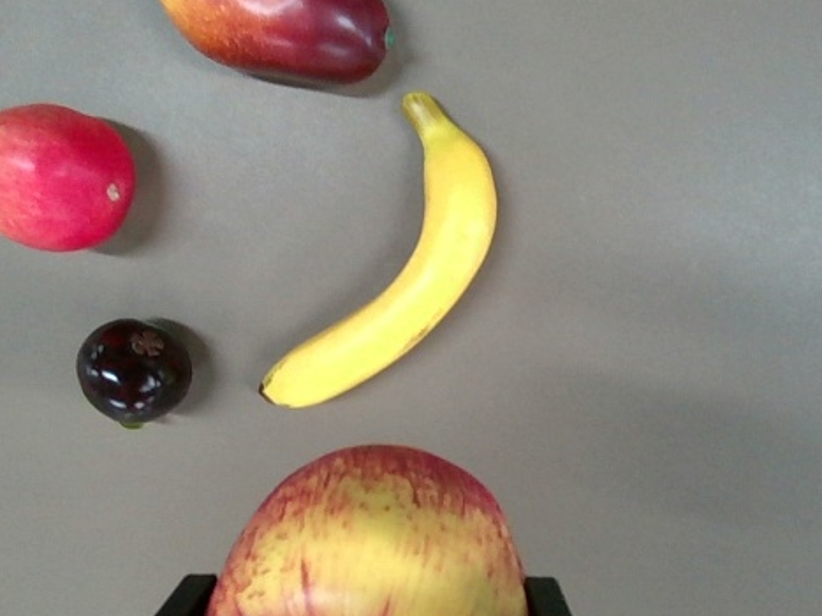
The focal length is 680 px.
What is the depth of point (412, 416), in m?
0.42
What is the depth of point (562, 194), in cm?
38.2
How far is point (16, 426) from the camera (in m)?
0.44
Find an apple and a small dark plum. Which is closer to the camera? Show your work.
Apple: at (363, 588), depth ~ 12.4 cm
Small dark plum: at (134, 370), depth ~ 37.1 cm
Compare the depths: 12.4 < 37.1
Closer to the camera: apple
